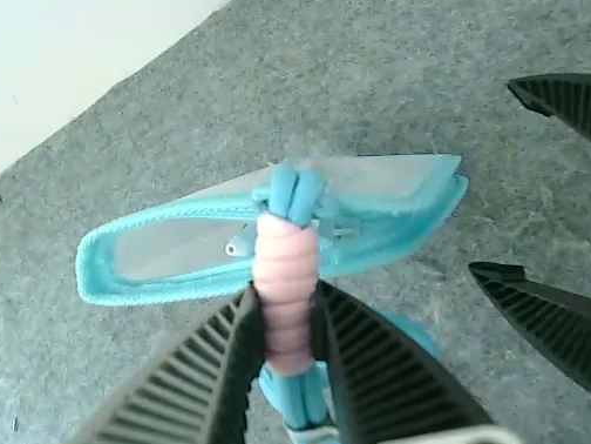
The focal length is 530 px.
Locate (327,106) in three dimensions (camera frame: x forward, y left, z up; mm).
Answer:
(378, -23, 83)

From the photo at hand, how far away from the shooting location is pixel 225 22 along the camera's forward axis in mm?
429

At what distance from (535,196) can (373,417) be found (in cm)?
26.6

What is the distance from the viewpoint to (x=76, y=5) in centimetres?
43.5

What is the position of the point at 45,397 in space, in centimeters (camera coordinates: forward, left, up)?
(40.8, 18.7, -13.1)

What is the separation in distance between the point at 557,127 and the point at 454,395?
0.278 meters

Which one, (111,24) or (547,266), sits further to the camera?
(111,24)

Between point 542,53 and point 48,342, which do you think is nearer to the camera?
point 542,53

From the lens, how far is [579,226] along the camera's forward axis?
0.299m

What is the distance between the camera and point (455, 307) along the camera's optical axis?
0.314 metres

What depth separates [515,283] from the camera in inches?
7.14

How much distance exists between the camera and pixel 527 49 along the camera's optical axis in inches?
13.10

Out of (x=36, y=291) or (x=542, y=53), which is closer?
(x=542, y=53)

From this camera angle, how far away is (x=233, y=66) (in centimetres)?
41.6

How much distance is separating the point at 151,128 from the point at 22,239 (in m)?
0.144

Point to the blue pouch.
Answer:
[350, 209]

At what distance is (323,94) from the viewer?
0.381 m

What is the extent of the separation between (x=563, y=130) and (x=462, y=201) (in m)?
0.072
